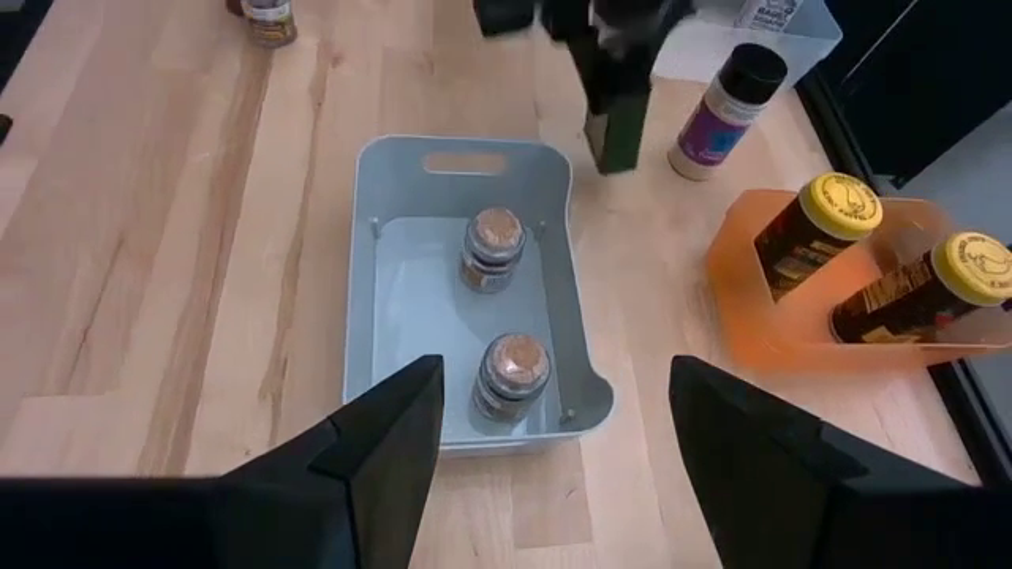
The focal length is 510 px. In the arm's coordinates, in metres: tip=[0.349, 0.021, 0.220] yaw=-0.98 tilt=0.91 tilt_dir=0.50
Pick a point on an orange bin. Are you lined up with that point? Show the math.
Orange bin: at (743, 308)
Going straight down, the gripper lands at: (481, 516)
Gap right in the image: about 0.179 m
Gap up in the image: about 0.134 m
Image right, in the arm's axes = (cos(yaw), sin(yaw)) = (cos(-0.98), sin(-0.98)) = (0.557, -0.830)
Image up, in the arm's axes = (-sin(yaw), cos(yaw)) = (0.830, 0.557)
Move = gap right * image right + gap up * image up = 0.179 * (0.557, -0.830) + 0.134 * (0.830, 0.557) = (0.211, -0.074) m
Goal = tip + move = (0.349, 0.021) + (0.211, -0.074) = (0.560, -0.053) m
Distance to move = sqrt(0.211^2 + (-0.074)^2) = 0.224 m
Lined up (within 0.02 m)? 0.224 >= 0.02, so no
